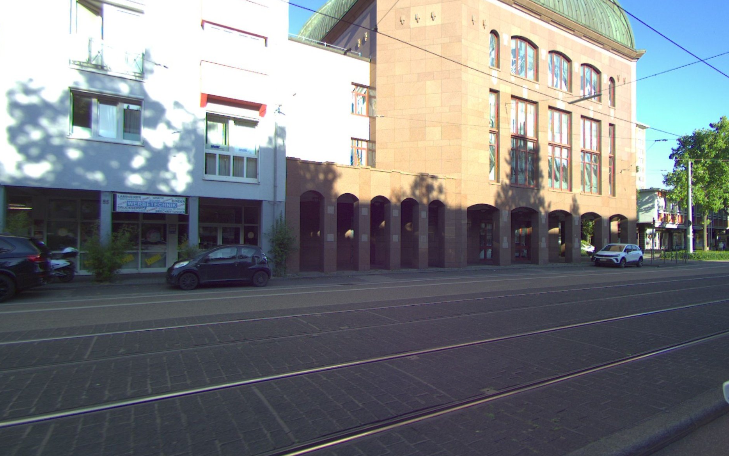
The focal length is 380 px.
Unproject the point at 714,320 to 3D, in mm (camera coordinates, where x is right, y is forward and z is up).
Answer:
(6709, 7250, -1704)

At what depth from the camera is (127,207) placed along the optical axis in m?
13.8

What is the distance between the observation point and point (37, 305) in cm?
1088

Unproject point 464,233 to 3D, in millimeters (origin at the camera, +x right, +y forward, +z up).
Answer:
(5690, 21776, -299)

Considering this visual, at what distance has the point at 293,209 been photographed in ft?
55.3

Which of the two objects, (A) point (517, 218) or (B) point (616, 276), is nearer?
(B) point (616, 276)

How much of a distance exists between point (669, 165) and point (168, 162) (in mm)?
56213

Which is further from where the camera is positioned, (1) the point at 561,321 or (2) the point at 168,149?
(2) the point at 168,149

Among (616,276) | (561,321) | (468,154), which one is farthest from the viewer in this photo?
(468,154)

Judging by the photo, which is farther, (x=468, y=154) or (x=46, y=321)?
(x=468, y=154)

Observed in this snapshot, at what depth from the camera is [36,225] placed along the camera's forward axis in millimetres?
14890

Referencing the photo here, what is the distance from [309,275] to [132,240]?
7.58m

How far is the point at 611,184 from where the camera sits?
29.8 meters

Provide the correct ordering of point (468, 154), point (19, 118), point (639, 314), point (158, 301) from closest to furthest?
point (639, 314) → point (158, 301) → point (19, 118) → point (468, 154)

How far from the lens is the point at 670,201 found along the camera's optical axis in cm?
5135

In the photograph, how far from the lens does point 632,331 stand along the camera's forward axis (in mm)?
6432

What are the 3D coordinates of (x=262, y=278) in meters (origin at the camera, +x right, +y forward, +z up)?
(-3.60, 13.67, -1.74)

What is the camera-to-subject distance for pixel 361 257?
18.5 meters

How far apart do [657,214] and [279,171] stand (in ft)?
172

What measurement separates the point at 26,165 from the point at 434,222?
64.5ft

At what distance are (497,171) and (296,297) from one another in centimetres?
1638

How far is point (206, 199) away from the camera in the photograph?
15115 millimetres

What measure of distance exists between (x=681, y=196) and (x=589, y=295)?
4768cm
